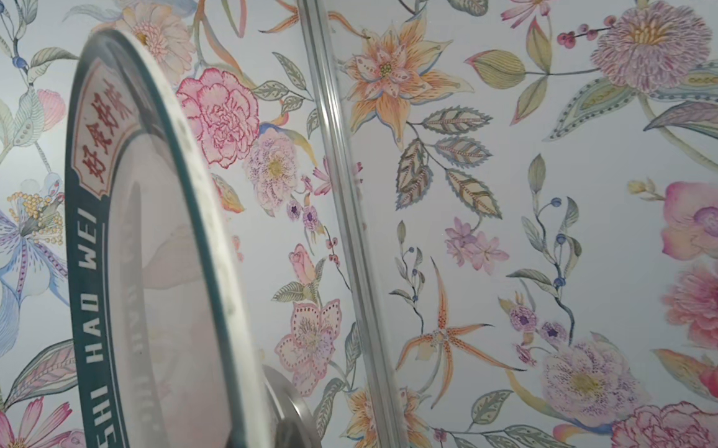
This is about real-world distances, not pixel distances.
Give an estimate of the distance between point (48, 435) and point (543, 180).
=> ~68.9 centimeters
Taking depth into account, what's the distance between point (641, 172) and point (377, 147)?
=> About 36.2 centimeters.
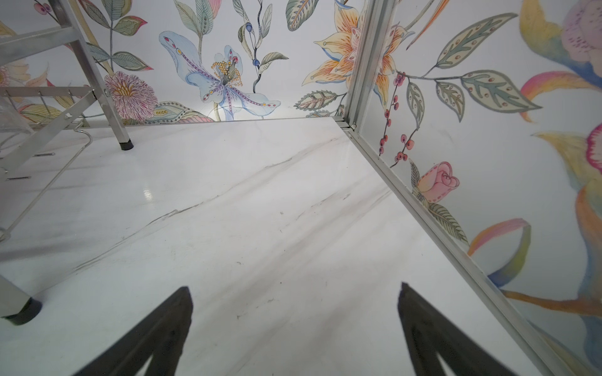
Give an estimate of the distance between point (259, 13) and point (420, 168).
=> ~38.1 centimeters
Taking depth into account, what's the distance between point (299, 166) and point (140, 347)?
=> About 27.9 centimeters.
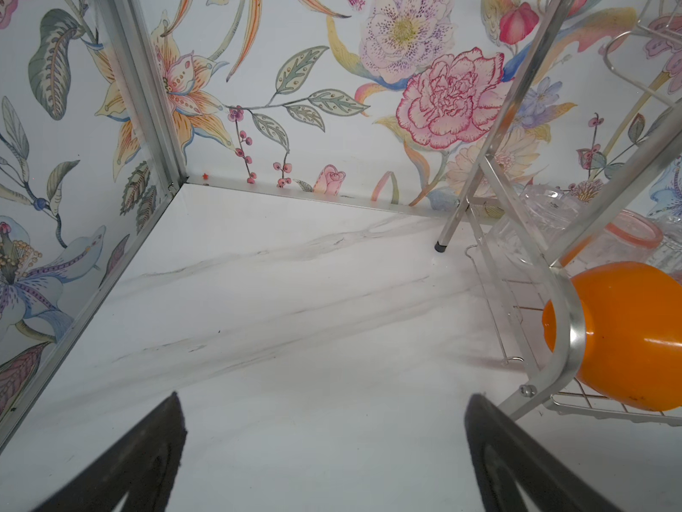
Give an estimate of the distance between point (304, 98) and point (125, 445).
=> ~44.2 centimeters
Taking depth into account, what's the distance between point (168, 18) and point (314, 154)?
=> About 25.4 centimeters.
